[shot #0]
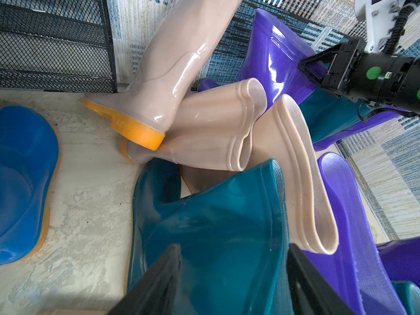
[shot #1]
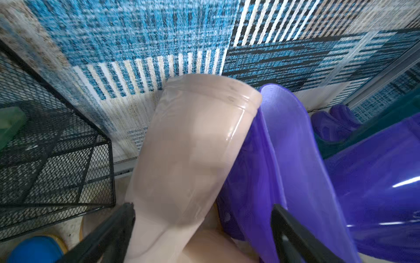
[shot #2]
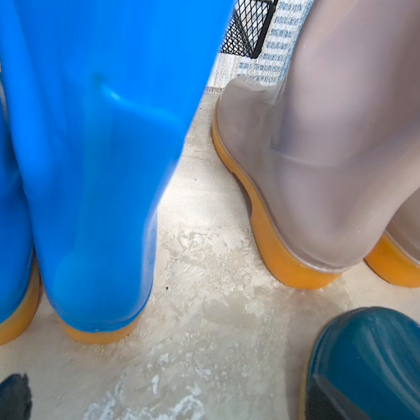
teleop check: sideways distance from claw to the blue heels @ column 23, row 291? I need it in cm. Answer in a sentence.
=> My estimate is 7.6 cm left.
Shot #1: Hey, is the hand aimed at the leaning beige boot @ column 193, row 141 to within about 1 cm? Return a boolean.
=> false
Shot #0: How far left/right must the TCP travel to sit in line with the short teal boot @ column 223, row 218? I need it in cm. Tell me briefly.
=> Looks like 1.4 cm left.
